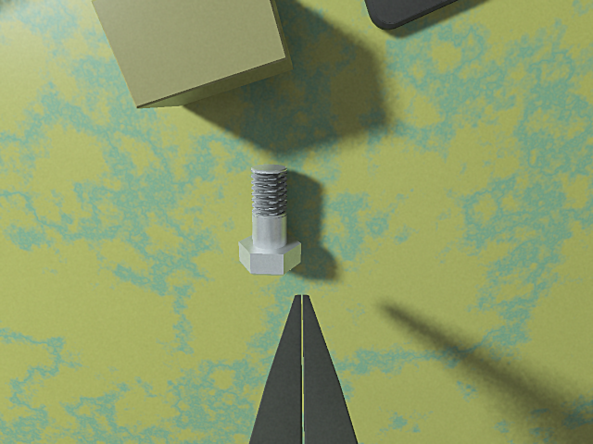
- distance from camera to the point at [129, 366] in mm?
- About 255 millimeters.
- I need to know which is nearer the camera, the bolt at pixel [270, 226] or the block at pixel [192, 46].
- The block.
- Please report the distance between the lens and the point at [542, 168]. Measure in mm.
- About 198 millimeters.
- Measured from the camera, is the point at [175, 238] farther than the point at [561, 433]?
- No.
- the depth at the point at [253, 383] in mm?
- About 256 millimeters.
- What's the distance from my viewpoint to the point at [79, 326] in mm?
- About 245 millimeters.
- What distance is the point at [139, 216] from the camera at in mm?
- About 216 millimeters.
